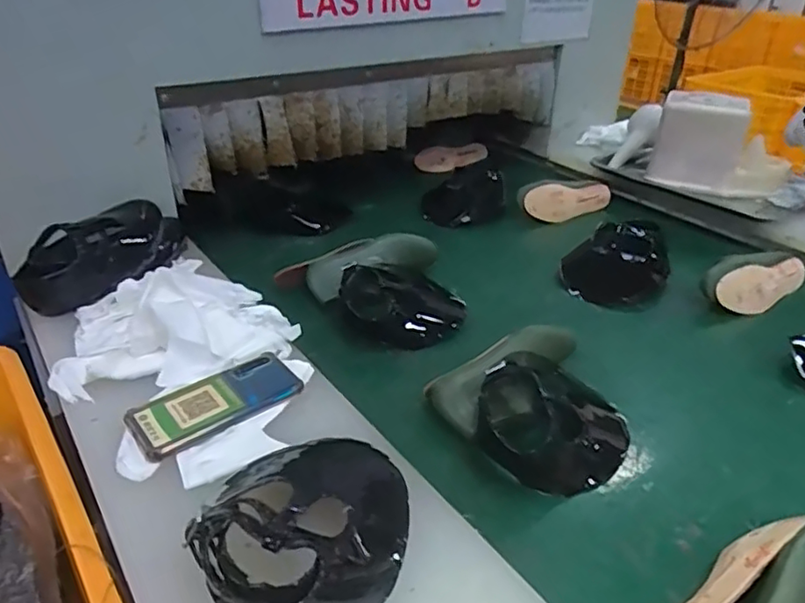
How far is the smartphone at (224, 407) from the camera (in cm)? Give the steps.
Edge pixels: (134, 440), (288, 368)
Physical span across the line of sight ≈ 17.5 cm
Span in the image = sqrt((288 - 134)^2 + (440 - 368)^2) = 170 px
Focal length ≈ 600 px
Distance = focal length * physical span / span in the image = 600 * 17.5 / 170 = 61.8 cm
